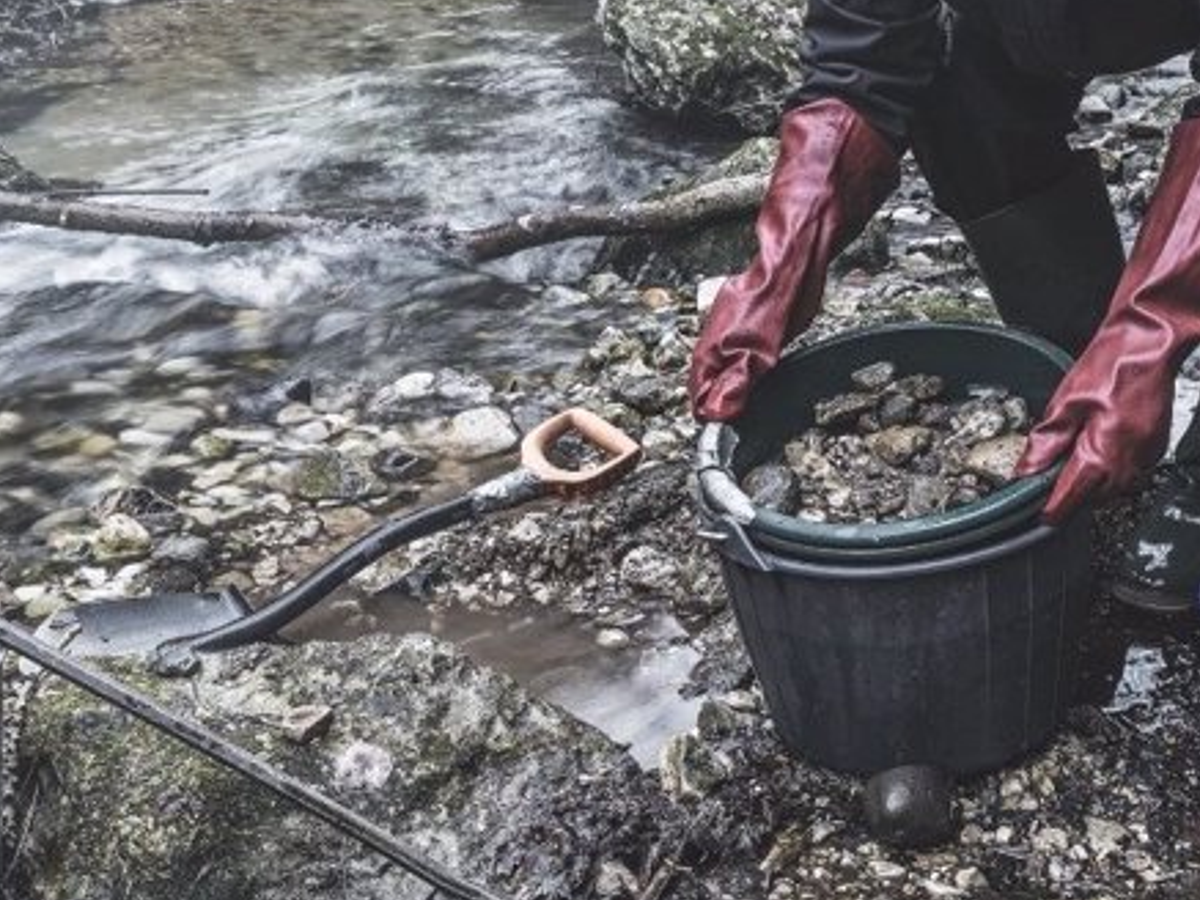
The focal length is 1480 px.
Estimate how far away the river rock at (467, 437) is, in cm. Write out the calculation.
Opposite edges: (425, 447), (515, 424)
Physical size ≈ 23.8 cm
Apparent size = √((515 - 425)² + (447 - 424)²) = 93 px
Distance from the camera = focal length × physical size / apparent size = 1480 × 23.8 / 93 = 378.8 cm
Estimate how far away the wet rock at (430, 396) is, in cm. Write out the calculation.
Opposite edges: (372, 395), (493, 390)
Physical size ≈ 33.7 cm
Apparent size = √((493 - 372)² + (395 - 390)²) = 121 px
Distance from the camera = focal length × physical size / apparent size = 1480 × 33.7 / 121 = 412.2 cm
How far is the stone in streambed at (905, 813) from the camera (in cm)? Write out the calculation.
Opposite edges: (863, 809), (958, 809)
Physical size ≈ 14.0 cm
Apparent size = 958 - 863 = 95 px
Distance from the camera = focal length × physical size / apparent size = 1480 × 14.0 / 95 = 218.1 cm
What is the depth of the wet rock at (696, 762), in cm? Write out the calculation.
Opposite edges: (658, 768), (734, 768)
Physical size ≈ 12.0 cm
Apparent size = 734 - 658 = 76 px
Distance from the camera = focal length × physical size / apparent size = 1480 × 12.0 / 76 = 233.7 cm
